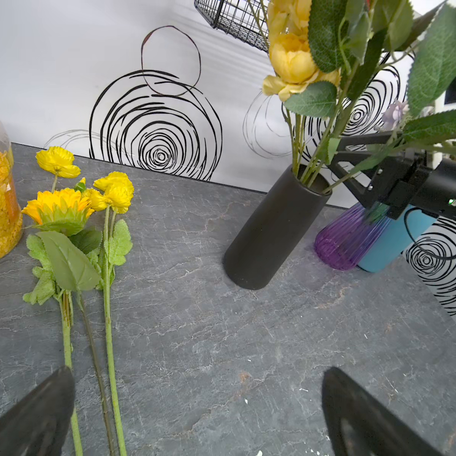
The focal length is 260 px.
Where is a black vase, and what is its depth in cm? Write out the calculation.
Pixel: (271, 233)
Edges: (254, 211), (297, 243)
Apparent size = √((297 − 254)² + (243 − 211)²) = 54 px
Actual size ≈ 7.9 cm
Depth = focal length × actual size / apparent size = 260 × 7.9 / 54 = 38.0 cm
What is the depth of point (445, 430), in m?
0.425
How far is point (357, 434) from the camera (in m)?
0.075
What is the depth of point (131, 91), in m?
0.529
